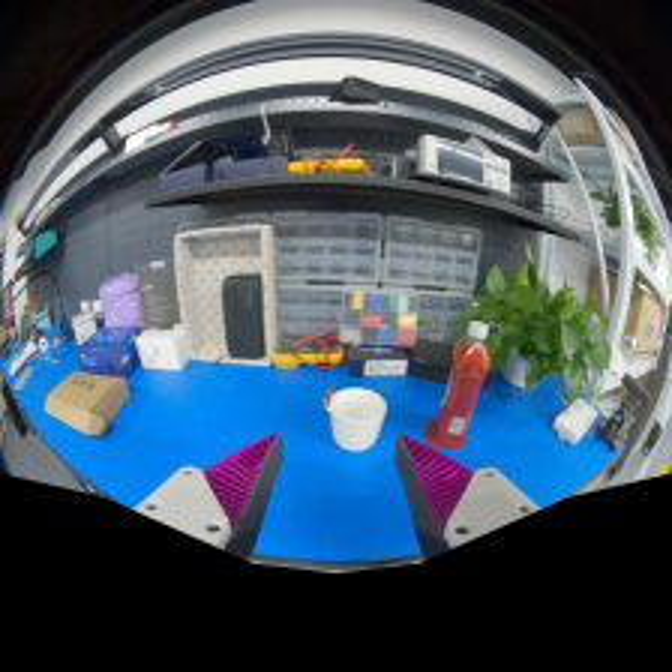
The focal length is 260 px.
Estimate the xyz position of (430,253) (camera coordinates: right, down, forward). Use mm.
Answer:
(246, -215, 642)

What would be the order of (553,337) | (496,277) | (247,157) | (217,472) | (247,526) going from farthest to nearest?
(247,157), (496,277), (553,337), (217,472), (247,526)

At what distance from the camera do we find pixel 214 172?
0.519 meters

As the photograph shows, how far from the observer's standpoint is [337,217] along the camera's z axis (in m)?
0.602

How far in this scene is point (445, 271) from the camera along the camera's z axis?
0.662 m

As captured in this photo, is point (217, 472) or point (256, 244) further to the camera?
point (256, 244)

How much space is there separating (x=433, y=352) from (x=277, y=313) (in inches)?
16.73

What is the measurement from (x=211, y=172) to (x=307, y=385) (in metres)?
0.587

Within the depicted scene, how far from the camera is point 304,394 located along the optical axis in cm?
56.1

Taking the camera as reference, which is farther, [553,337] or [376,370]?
[376,370]

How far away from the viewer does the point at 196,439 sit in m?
0.400

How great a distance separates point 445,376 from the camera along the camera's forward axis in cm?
59.2

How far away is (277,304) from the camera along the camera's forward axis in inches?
27.38

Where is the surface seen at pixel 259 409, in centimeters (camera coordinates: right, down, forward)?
(-15.9, 15.2, 50.1)

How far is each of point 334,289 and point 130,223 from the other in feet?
2.939

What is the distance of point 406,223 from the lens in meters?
0.607

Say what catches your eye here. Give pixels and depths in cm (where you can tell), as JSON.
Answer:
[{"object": "white mesh case", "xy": [229, 292]}, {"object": "purple box", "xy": [124, 304], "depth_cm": 60.5}, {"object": "green potted plant", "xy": [544, 325], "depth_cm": 42.4}, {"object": "blue table", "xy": [316, 505], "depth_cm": 30.8}, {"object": "tan block", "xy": [88, 403]}, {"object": "blue box", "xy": [109, 352]}]

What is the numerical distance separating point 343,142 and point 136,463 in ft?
3.154
